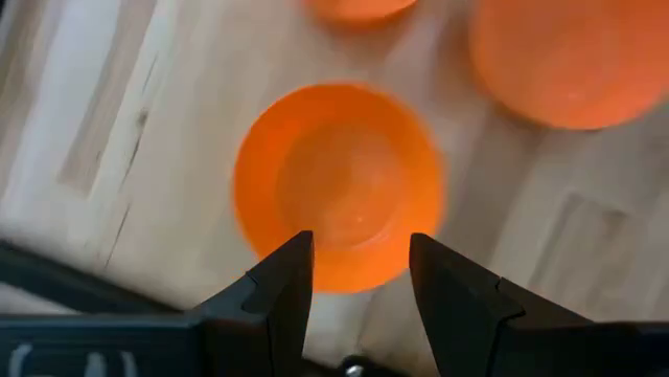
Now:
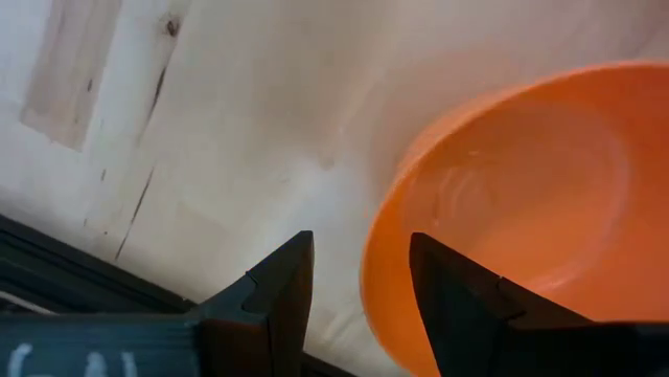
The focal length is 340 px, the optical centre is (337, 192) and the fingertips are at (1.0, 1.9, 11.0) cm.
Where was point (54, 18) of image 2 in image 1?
[84, 122]
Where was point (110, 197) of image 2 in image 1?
[102, 224]
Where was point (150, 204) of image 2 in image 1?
[127, 226]
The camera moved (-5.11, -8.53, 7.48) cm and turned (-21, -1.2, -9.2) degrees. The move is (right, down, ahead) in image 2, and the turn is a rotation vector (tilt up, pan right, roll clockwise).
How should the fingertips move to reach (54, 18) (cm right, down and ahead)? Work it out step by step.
Match in image 1: (84, 122)
Lens distortion: small
Corrected for the turn = (84, 122) rotated by (21, 1.2, 9.2) degrees = (77, -73)
Disparity in y = -73 - 18 = -91 px
Pixels from centre = -73 - 192 = -265 px
Depth = (focal length * move down - pixels from centre * move ahead) / disparity = (340 * (-8.53) - (-265) * 7.48) / (-91) = (-2900.2 - (-1982.2)) / (-91) = -918 / (-91) = 10.1 cm
Right of the camera = (x - centre x) * depth / focal length = (54 - 337) * 10.1 / 340 = -8.4 cm
Down from the camera = (y - centre y) * depth / focal length = (18 - 192) * 10.1 / 340 = -5.2 cm
Offset = (right, down, depth) - fingertips = (-8.4, -5.2, 10.1) - (1.0, 1.9, 11.0) = (-9.4, -7.1, -0.9) cm
Between the fingers? no
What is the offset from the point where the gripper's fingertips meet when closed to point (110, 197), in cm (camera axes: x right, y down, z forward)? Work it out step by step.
Match in image 1: (102, 224)
Lens distortion: small
Corrected for the turn = (102, 224) rotated by (21, 1.2, 9.2) degrees = (108, 58)
Disparity in y = 58 - 197 = -139 px
Pixels from centre = 58 - 192 = -134 px
Depth = (focal length * move down - pixels from centre * move ahead) / disparity = (340 * (-8.53) - (-134) * 7.48) / (-139) = (-2900.2 - (-1002.32)) / (-139) = -1897.88 / (-139) = 13.7 cm
Right of the camera ~ -9.3 cm
Down from the camera ~ 0.2 cm
Offset = (right, down, depth) - fingertips = (-9.3, 0.2, 13.7) - (1.0, 1.9, 11.0) = (-10.3, -1.7, 2.7) cm
Between the fingers? no
